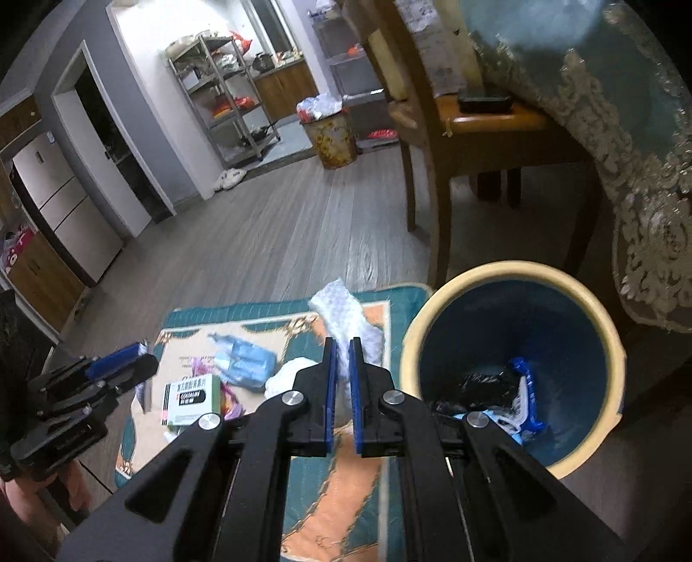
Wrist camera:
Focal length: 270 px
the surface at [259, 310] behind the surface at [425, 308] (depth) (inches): 5.1
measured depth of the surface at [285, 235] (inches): 39.9
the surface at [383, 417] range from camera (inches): 2.9
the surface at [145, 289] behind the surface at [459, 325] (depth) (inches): 34.1
